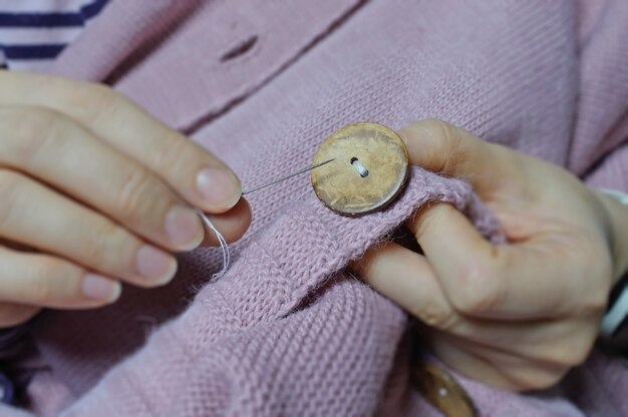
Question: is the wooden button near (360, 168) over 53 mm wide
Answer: nope

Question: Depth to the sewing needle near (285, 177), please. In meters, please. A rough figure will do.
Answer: That's 0.29 m.

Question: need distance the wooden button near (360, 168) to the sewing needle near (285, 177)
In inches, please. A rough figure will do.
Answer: I'd say 1 in.

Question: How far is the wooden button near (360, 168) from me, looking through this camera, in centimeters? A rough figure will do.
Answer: It's 28 cm away.

